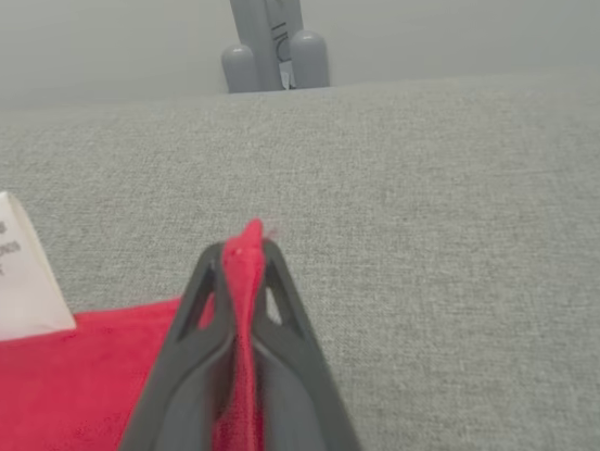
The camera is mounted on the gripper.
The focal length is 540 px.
The spot at (137, 241) is how far from the camera? A rough figure will do. Answer in a sentence. Answer: That's 0.21 m.
The spot at (489, 435) is how far from the camera? A rough figure will do. Answer in a sentence. Answer: That's 0.14 m.
The spot at (237, 182) is how far from the camera? A rough figure will do. Answer in a sentence. Answer: That's 0.23 m.
The spot at (308, 77) is how far from the camera? A rough figure will do. Answer in a sentence. Answer: That's 0.60 m.
The spot at (476, 385) is how far from the camera? A rough figure will do. Answer in a sentence. Answer: That's 0.15 m.
The spot at (164, 121) is how far from the camera? A rough figure will do. Answer in a sentence. Answer: That's 0.27 m.
In the actual world, the spot at (137, 241) is how far from the spot at (308, 77)? A rough figure will do. Tell me briefly. Answer: roughly 0.44 m
